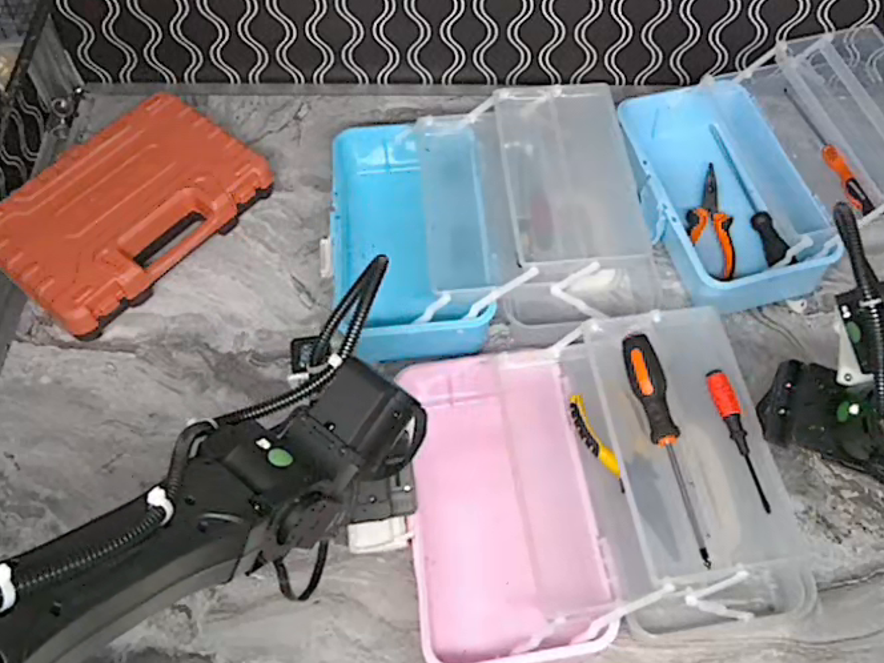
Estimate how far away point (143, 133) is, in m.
1.114
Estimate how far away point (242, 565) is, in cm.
58.0
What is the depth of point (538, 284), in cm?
93.0
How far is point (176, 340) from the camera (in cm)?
101.0
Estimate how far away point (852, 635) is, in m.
0.836
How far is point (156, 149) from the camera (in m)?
1.106
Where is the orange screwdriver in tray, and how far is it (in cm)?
(836, 161), 103.5 cm
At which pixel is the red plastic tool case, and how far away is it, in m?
(91, 234), 1.028 m
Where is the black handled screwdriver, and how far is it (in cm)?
(774, 246), 104.1 cm
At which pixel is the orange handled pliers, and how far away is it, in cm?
(712, 212), 109.5 cm
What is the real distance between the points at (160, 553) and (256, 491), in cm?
7.7
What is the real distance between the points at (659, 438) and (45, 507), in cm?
55.6
